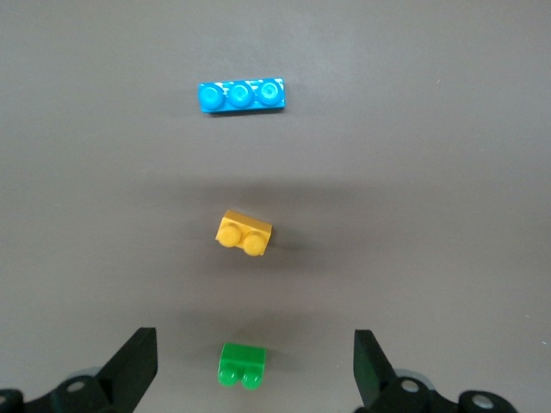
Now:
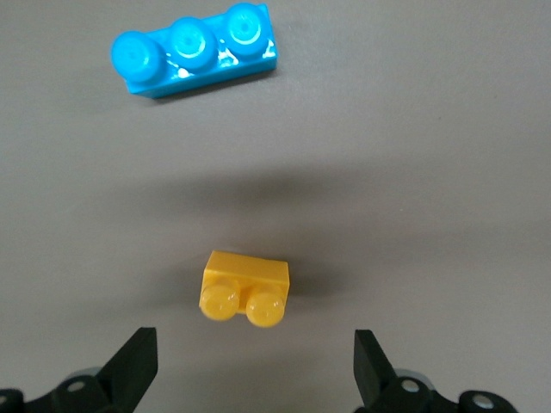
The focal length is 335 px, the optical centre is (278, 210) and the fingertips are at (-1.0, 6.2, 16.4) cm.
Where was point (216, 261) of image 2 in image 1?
[230, 215]
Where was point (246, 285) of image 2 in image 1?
[245, 231]
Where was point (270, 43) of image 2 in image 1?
[282, 100]
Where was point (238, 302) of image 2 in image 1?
[238, 239]
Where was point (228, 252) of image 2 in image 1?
[237, 212]
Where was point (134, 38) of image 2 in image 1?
[213, 88]
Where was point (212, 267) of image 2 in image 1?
[227, 217]
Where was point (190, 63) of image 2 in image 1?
[238, 104]
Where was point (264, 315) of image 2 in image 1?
[253, 246]
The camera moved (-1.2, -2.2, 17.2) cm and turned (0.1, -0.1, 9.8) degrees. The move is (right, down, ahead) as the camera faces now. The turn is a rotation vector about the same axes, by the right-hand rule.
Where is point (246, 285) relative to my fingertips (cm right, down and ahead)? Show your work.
Match in image 1: (245, 231)
Lens distortion: small
With the camera's turn undone = (245, 231) rotated by (-0.1, 0.1, -9.8) degrees = (250, 237)
Parallax in y = 237 - 285 = -48 px
Pixels from centre = 237 - 210 = 27 px
Depth = (focal length × move down - pixels from centre × move ahead) / parallax = (335 × (-2.2) - 27 × 17.2) / (-48) = (-737 - 464.4) / (-48) = -1201.4 / (-48) = 25.0 cm
Right of the camera = (x - centre x) × depth / focal length = (246 - 278) × 25.0 / 335 = -2.4 cm
Down from the camera = (y - centre y) × depth / focal length = (285 - 210) × 25.0 / 335 = 5.6 cm
Offset = (right, down, depth) - fingertips = (-2.4, 5.6, 25.0) - (-1.0, 6.2, 16.4) = (-1.4, -0.6, 8.6) cm
Between the fingers? no
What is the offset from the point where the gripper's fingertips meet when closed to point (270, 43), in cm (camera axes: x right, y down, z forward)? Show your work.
Match in image 1: (282, 100)
Lens distortion: small
With the camera's turn undone = (282, 100) rotated by (-0.1, 0.1, -9.8) degrees = (264, 102)
Parallax in y = 102 - 43 = 59 px
Pixels from centre = 102 - 210 = -108 px
Depth = (focal length × move down - pixels from centre × move ahead) / parallax = (335 × (-2.2) - (-108) × 17.2) / 59 = (-737 - (-1857.6)) / 59 = 1120.6 / 59 = 19.0 cm
Right of the camera = (x - centre x) × depth / focal length = (270 - 278) × 19.0 / 335 = -0.5 cm
Down from the camera = (y - centre y) × depth / focal length = (43 - 210) × 19.0 / 335 = -9.5 cm
Offset = (right, down, depth) - fingertips = (-0.5, -9.5, 19.0) - (-1.0, 6.2, 16.4) = (0.5, -15.7, 2.6) cm
Between the fingers? no
